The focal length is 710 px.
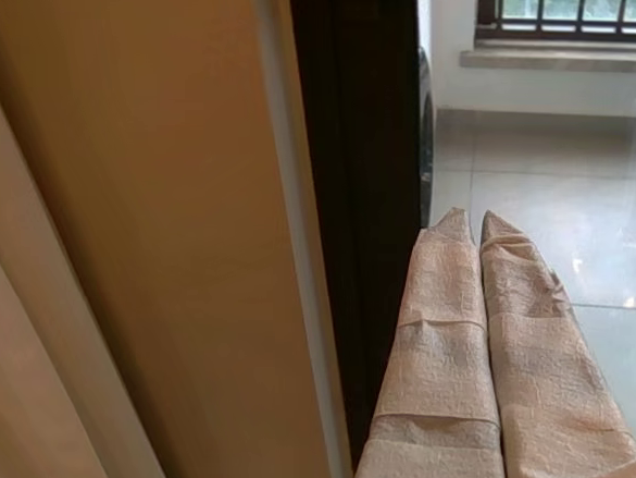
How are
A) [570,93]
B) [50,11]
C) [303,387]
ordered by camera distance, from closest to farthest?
[50,11] < [303,387] < [570,93]

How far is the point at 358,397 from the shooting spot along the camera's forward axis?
88.7cm

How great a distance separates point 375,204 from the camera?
704 mm

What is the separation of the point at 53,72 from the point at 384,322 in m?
0.422

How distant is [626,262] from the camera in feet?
5.150

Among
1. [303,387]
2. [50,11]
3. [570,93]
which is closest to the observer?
[50,11]

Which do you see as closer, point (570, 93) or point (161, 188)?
point (161, 188)

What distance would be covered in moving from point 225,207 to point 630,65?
153.3 cm

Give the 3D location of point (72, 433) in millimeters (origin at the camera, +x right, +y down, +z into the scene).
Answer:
(-212, 173, 644)

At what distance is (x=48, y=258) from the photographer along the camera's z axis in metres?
0.592

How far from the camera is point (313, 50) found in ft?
1.956

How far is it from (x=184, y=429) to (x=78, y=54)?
0.445 meters

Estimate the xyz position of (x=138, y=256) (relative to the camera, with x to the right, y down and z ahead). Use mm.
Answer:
(-159, 19, 671)

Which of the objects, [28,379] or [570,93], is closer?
[28,379]

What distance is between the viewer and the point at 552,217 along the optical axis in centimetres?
170.5

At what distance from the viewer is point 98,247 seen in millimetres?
675

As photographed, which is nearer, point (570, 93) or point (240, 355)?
point (240, 355)

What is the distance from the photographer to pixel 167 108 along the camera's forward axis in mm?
571

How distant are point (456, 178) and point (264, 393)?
121.2cm

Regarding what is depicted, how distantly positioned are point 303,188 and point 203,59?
0.532 feet

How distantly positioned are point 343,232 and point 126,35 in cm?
27.8

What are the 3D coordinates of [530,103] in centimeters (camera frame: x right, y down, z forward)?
(59.2, -37.0, 193.6)

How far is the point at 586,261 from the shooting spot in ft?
5.215
